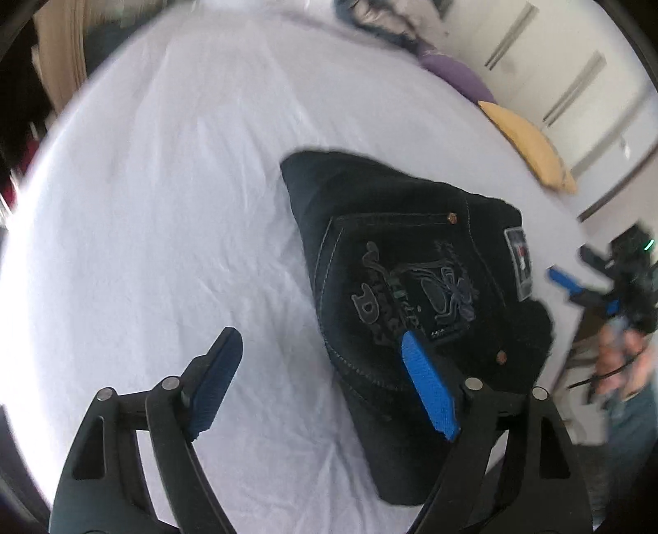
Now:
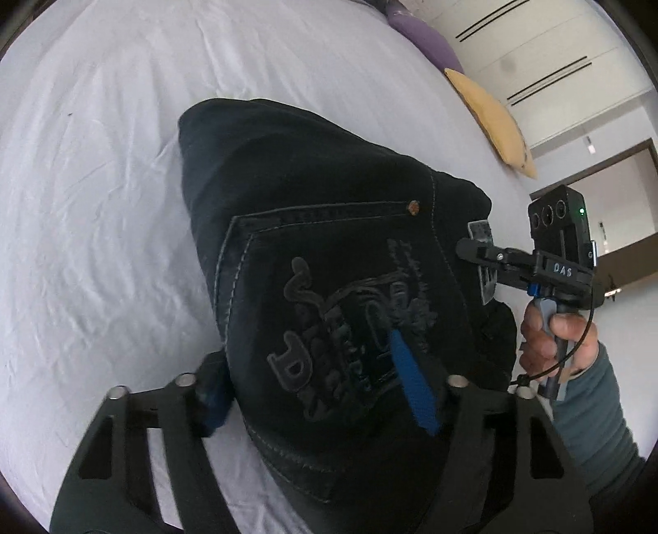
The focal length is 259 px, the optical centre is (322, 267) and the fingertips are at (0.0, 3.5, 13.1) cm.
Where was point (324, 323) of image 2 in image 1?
[387, 285]
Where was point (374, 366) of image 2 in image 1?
[427, 323]
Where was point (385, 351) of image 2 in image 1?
[440, 312]
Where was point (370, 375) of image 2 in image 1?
[425, 328]
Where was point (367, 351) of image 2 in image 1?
[423, 310]
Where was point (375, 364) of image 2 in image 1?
[428, 321]
